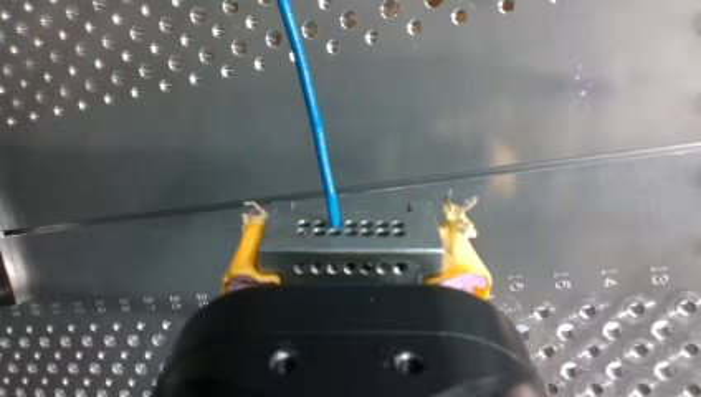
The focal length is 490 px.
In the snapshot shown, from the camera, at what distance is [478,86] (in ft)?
0.73

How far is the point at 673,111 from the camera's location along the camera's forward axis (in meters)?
0.20

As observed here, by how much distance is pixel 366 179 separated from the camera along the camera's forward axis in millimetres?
249

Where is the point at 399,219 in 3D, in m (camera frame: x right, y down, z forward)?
(0.012, 0.004, 0.120)

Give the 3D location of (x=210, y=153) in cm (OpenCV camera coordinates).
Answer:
(-7.6, -2.9, 27.5)

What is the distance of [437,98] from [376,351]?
0.18 meters

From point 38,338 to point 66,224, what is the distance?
96mm

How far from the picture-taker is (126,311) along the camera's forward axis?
32.1cm

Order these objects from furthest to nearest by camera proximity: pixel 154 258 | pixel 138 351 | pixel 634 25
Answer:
1. pixel 138 351
2. pixel 154 258
3. pixel 634 25

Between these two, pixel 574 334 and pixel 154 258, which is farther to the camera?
pixel 154 258

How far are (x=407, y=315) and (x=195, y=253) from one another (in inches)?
9.31

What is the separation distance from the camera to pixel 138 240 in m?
0.30

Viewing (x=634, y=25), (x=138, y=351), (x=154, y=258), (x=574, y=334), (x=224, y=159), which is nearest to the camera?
(x=634, y=25)

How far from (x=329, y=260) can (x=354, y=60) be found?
0.15 m

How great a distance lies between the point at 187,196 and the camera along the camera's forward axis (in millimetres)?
286

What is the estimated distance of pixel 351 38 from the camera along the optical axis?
9.28 inches

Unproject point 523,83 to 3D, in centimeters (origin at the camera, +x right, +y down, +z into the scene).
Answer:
(7.6, -5.3, 21.7)

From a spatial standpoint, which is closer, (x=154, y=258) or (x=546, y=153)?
(x=546, y=153)

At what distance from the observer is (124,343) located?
0.33 m

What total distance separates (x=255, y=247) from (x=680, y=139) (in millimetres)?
183

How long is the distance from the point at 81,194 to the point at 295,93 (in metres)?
0.16

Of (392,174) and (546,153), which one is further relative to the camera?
(392,174)

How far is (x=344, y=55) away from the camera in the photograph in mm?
239
